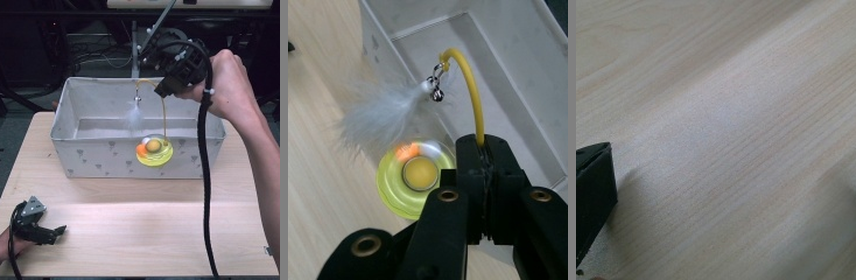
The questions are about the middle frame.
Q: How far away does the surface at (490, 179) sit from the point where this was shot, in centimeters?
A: 8.5
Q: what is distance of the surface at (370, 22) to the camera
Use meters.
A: 0.350
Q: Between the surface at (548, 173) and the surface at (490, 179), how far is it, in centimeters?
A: 51.7
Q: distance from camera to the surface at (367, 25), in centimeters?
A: 37.2
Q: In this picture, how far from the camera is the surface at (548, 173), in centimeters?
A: 53.5
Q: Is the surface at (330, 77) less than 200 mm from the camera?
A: no
